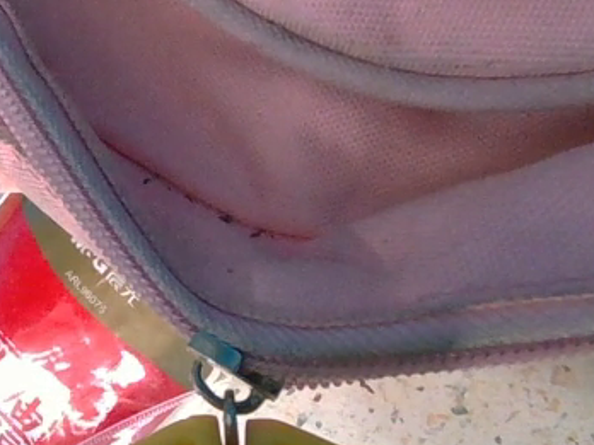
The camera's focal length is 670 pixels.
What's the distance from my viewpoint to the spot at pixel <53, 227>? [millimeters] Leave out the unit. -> 173
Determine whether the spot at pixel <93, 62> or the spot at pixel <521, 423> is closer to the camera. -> spot at pixel <93, 62>
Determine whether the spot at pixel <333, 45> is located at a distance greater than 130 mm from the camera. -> Nope.
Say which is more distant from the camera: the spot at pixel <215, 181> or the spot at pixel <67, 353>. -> spot at pixel <67, 353>
